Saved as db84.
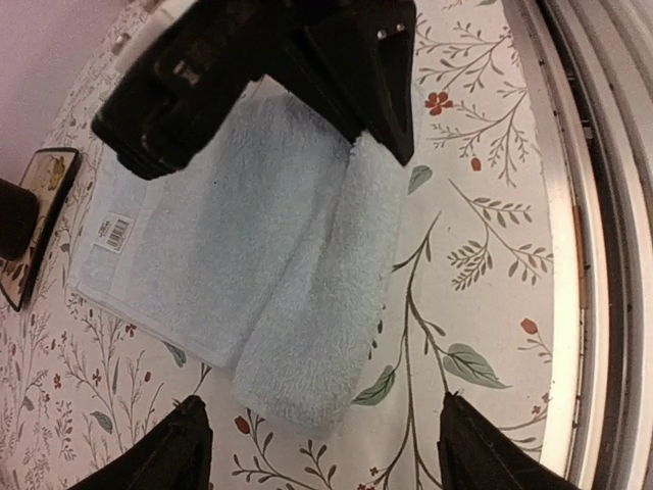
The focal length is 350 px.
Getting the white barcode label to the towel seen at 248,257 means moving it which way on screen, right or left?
right

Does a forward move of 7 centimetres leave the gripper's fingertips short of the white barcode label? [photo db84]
yep

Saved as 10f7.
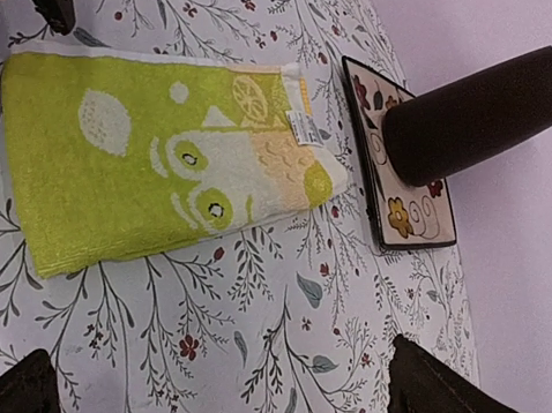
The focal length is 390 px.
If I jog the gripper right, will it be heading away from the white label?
nope

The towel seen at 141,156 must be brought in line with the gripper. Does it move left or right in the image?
right

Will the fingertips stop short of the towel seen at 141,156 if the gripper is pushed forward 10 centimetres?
yep

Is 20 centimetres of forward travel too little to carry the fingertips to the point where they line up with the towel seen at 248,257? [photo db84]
nope

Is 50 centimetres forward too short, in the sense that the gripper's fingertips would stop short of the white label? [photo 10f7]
nope

